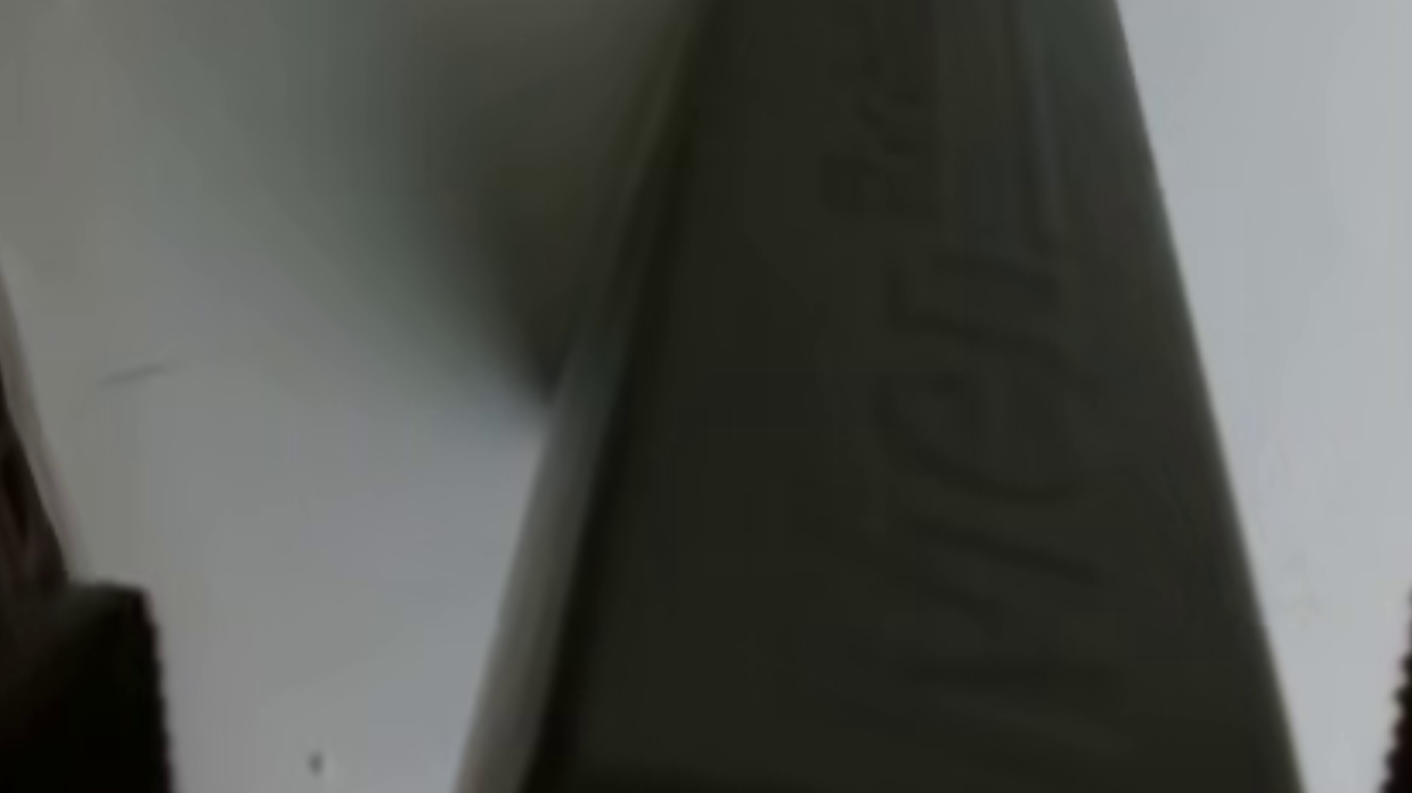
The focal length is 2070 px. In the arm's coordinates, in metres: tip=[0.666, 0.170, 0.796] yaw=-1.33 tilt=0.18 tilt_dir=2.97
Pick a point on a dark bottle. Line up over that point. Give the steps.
Dark bottle: at (904, 446)
Spot straight below the gripper: (802, 122)
Offset right in the image ≈ 0.006 m
Offset up in the image ≈ 0.024 m, ignoring height (the point only appears below the landing spot because of the viewpoint)
Image right, in the arm's axes = (cos(yaw), sin(yaw)) = (cos(-1.33), sin(-1.33)) = (0.238, -0.971)
Image up, in the arm's axes = (-sin(yaw), cos(yaw)) = (0.971, 0.238)
Move = offset right · image right + offset up · image up = 0.006 · (0.238, -0.971) + 0.024 · (0.971, 0.238) = (0.025, 0.000) m
Target = tip + move = (0.666, 0.170) + (0.025, 0.000) = (0.691, 0.170) m
Distance to move = √(0.025² + 0.000²) = 0.025 m
Already lined up (within 0.02 m)? 0.025 ≥ 0.02, so no
